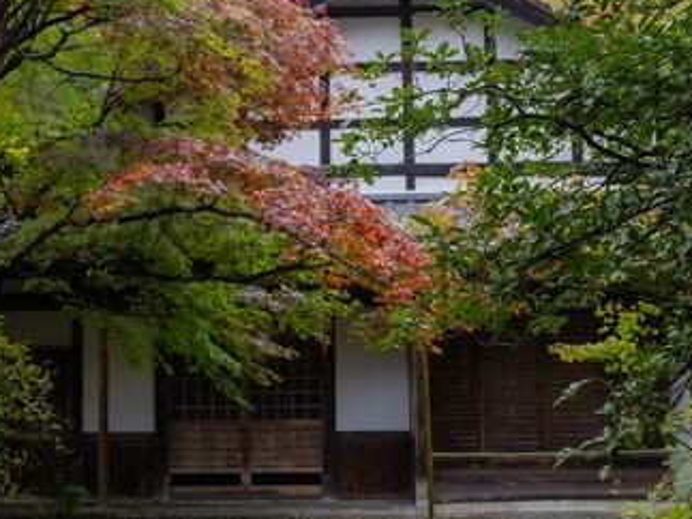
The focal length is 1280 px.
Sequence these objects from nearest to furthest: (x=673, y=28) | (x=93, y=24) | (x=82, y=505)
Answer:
1. (x=673, y=28)
2. (x=93, y=24)
3. (x=82, y=505)

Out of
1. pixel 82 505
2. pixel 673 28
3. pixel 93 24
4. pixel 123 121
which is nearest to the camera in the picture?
pixel 673 28

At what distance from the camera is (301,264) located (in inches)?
569

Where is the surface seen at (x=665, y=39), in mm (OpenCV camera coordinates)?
(1479, -1023, 6183)

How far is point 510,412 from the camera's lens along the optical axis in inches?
776

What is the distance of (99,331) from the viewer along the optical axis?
18.8 m

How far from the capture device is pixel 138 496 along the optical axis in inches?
754

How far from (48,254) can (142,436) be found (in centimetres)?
557

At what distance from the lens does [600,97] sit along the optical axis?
633 cm

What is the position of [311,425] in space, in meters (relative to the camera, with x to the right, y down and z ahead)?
(-0.53, 2.52, 19.49)

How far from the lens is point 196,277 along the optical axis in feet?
50.0

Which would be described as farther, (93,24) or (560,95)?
(93,24)

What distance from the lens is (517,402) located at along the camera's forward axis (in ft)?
64.6

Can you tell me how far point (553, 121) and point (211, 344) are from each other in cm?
985

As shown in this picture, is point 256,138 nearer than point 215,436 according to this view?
Yes

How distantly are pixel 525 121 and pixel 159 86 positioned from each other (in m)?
8.45

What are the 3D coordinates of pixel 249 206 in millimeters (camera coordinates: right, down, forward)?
(-988, -533, 13062)

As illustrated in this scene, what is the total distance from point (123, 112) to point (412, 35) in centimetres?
984

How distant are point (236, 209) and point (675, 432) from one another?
6.83 metres

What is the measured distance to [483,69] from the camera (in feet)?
21.9

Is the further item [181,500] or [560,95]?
[181,500]

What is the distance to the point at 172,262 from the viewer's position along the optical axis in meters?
15.0

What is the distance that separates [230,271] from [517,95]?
924cm
